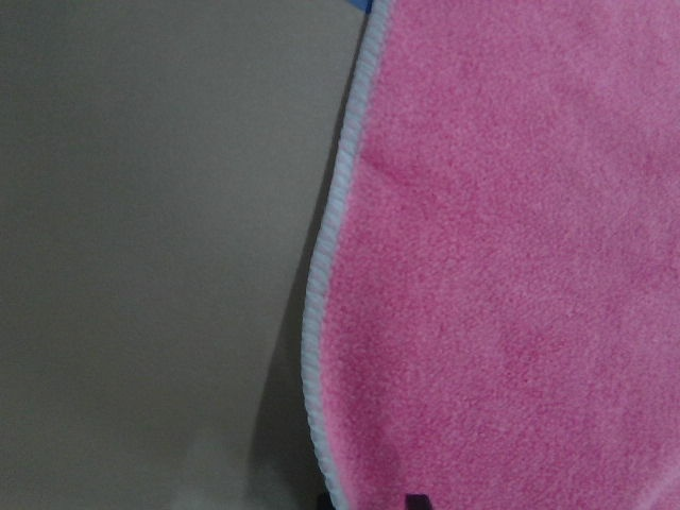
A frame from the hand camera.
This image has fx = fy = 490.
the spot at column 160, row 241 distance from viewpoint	14 cm
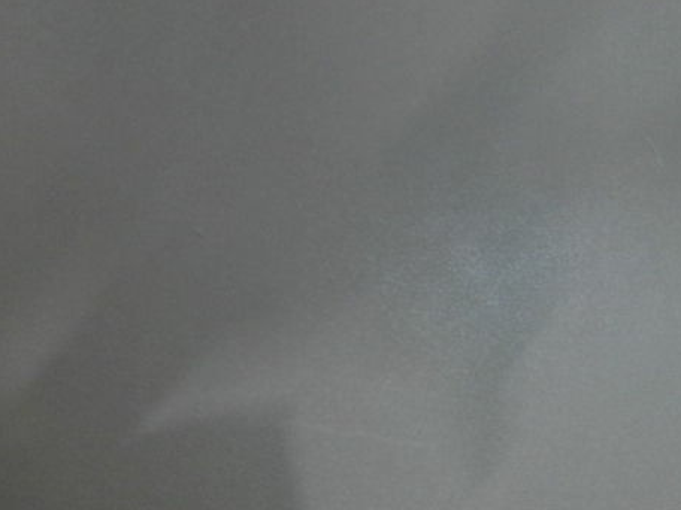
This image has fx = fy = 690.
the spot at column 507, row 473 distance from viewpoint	19 cm
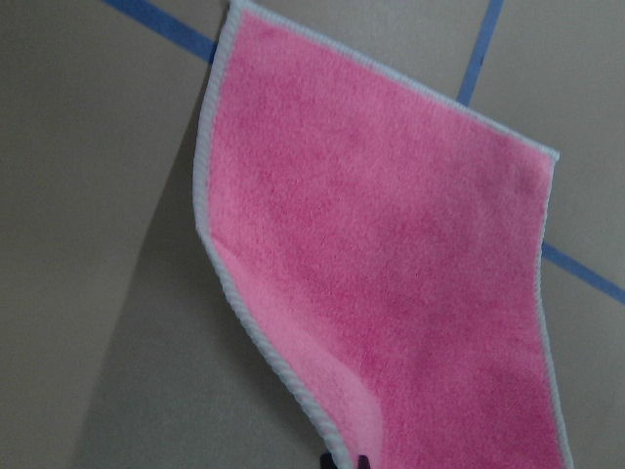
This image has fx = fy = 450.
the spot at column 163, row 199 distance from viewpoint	22 cm
